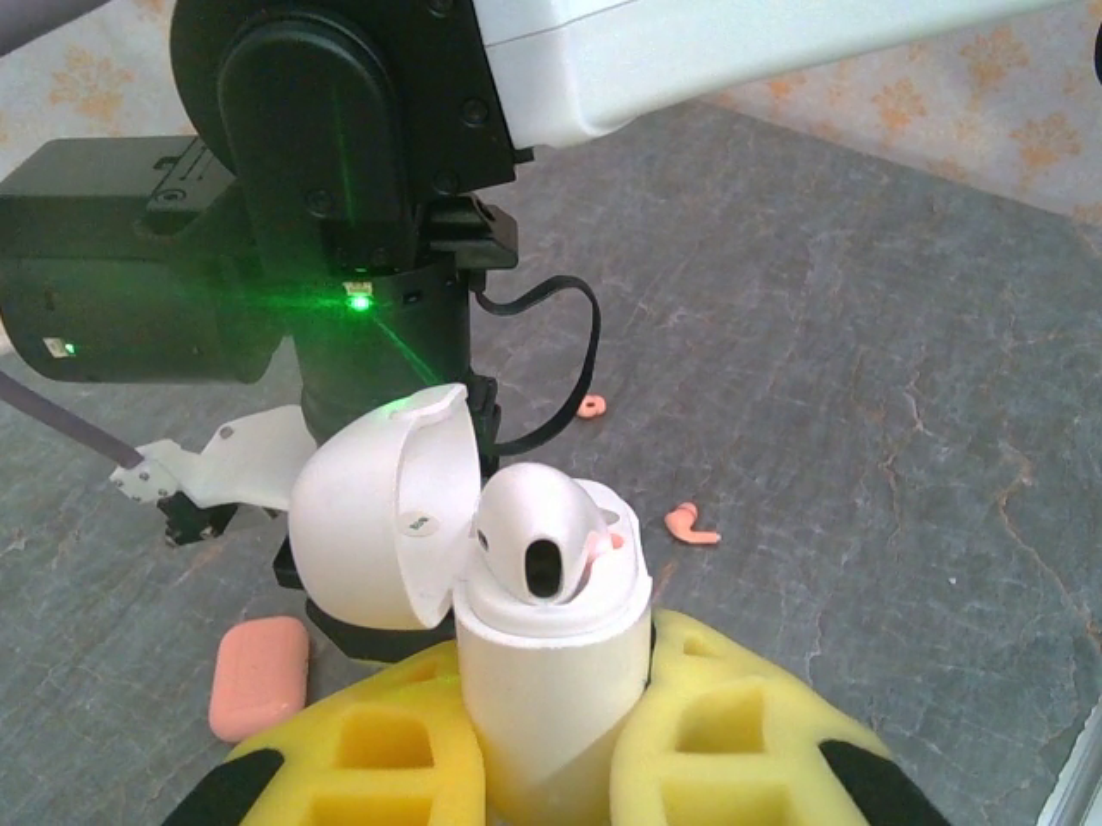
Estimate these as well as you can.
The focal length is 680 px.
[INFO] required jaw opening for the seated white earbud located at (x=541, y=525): 1.3 cm
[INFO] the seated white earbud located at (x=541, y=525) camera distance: 6.4 cm
